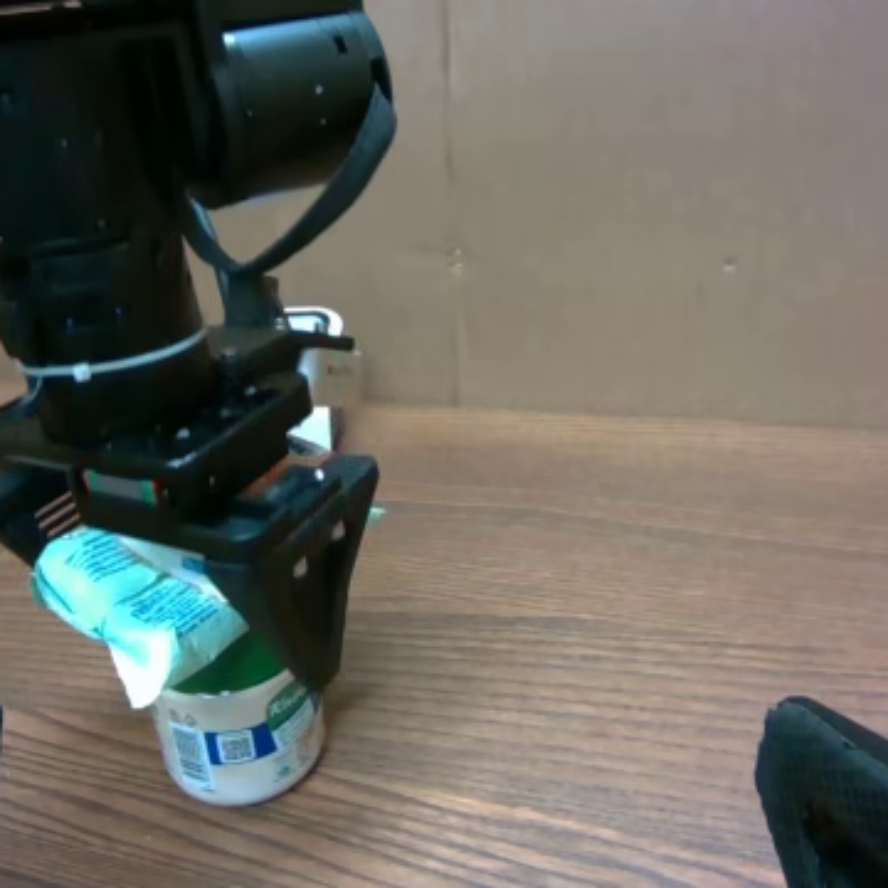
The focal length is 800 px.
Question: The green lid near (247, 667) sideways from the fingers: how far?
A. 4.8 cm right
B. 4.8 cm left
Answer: B

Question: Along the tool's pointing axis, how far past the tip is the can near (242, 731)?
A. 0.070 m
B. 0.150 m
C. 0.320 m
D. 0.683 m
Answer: B

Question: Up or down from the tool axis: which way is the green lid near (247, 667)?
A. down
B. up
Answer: A

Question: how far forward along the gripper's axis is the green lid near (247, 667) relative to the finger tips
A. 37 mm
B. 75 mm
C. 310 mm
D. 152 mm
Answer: D

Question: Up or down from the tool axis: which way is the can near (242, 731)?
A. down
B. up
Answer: A

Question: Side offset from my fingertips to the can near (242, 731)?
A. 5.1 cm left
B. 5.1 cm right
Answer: A

